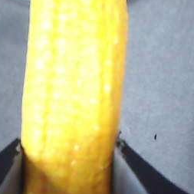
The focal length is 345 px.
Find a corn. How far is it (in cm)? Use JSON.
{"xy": [73, 73], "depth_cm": 11.3}
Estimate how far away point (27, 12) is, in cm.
46.1
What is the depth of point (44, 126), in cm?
11.4
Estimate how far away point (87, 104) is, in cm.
11.3
